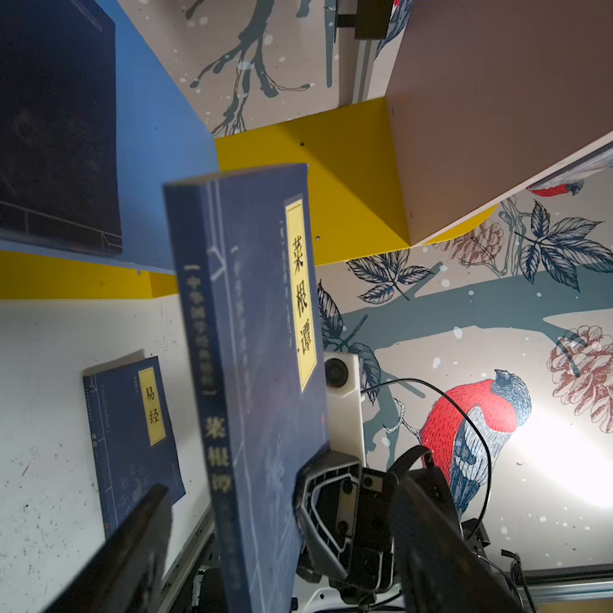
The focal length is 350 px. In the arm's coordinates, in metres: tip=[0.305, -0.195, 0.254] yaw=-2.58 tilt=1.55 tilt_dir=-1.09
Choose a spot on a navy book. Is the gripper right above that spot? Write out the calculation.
Navy book: pixel (246, 435)
Where the gripper would land: left of the picture
Error right in the picture ≈ 0.001 m
Error up in the picture ≈ 0.022 m
Picture right, in the arm's axes = (cos(yaw), sin(yaw)) = (cos(-2.58), sin(-2.58)) = (-0.846, -0.533)
Picture up, in the arm's axes = (-sin(yaw), cos(yaw)) = (0.533, -0.846)
Move = error right * picture right + error up * picture up = 0.001 * (-0.846, -0.533) + 0.022 * (0.533, -0.846) = (0.011, -0.019) m
New position = tip + move = (0.305, -0.195) + (0.011, -0.019) = (0.316, -0.214) m
Length of the move = sqrt(0.011^2 + (-0.019)^2) = 0.022 m
Lined up (within 0.02 m)? 0.022 >= 0.02, so no
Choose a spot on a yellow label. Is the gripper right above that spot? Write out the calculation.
Yellow label: pixel (147, 379)
Where the gripper would land: left of the picture
Error right in the picture ≈ 0.187 m
Error up in the picture ≈ 0.293 m
Picture right, in the arm's axes = (cos(yaw), sin(yaw)) = (cos(-2.58), sin(-2.58)) = (-0.846, -0.533)
Picture up, in the arm's axes = (-sin(yaw), cos(yaw)) = (0.533, -0.846)
Move = error right * picture right + error up * picture up = 0.187 * (-0.846, -0.533) + 0.293 * (0.533, -0.846) = (-0.002, -0.348) m
New position = tip + move = (0.305, -0.195) + (-0.002, -0.348) = (0.303, -0.543) m
Length of the move = sqrt((-0.002)^2 + (-0.348)^2) = 0.348 m
Lined up (within 0.02 m)? 0.348 >= 0.02, so no
